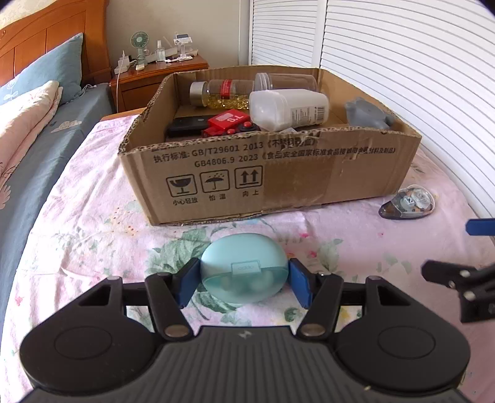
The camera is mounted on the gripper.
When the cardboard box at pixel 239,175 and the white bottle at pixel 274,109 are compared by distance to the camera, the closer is the cardboard box.
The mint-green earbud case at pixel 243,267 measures 5.3 cm across.
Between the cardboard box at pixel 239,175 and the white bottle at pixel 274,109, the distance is 12.2 cm.
